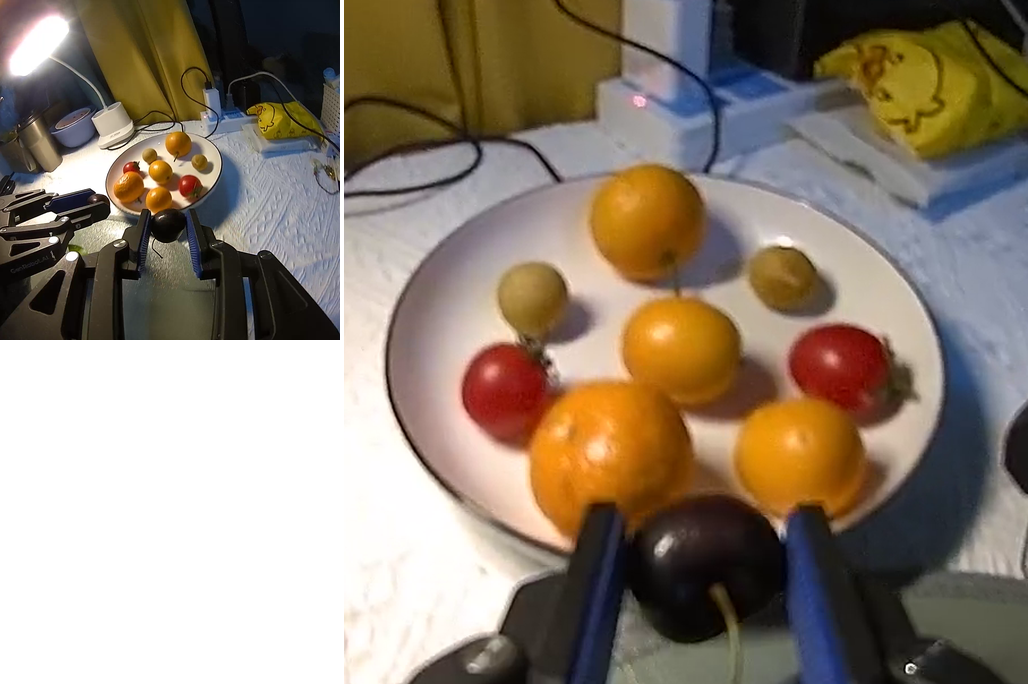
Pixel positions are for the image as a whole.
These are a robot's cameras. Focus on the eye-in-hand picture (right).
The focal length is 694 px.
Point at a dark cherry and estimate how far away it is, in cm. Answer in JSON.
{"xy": [708, 569], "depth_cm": 11.2}
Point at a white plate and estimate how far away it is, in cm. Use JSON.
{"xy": [436, 304], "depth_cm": 22.4}
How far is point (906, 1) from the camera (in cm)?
37.2
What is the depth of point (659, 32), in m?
0.317
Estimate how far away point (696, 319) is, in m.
0.208
